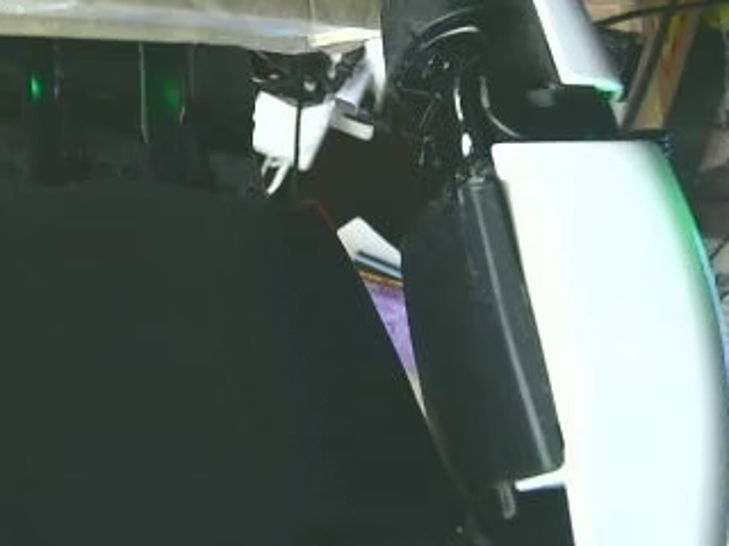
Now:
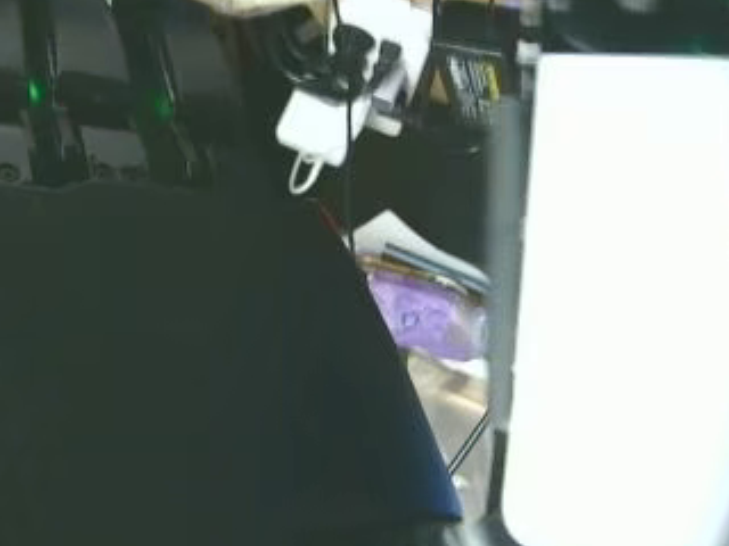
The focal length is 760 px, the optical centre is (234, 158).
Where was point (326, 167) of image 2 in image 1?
[293, 170]
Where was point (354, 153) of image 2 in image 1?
[318, 156]
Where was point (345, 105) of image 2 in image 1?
[313, 110]
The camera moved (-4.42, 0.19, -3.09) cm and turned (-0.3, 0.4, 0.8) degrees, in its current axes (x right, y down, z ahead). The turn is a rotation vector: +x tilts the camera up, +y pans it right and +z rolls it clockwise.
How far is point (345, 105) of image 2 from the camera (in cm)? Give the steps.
In image 1: (313, 110)
Lens distortion: small
Corrected for the turn = (313, 110) rotated by (0.3, -0.4, -0.8) degrees = (307, 105)
Disparity in x = 307 - 345 = -38 px
Pixels from centre = 307 - 234 = 73 px
Depth = (focal length * move right - pixels from centre * move ahead) / disparity = (760 * (-4.42) - 73 * (-3.09)) / (-38) = (-3359.2 - (-225.57)) / (-38) = -3133.63 / (-38) = 82.5 cm
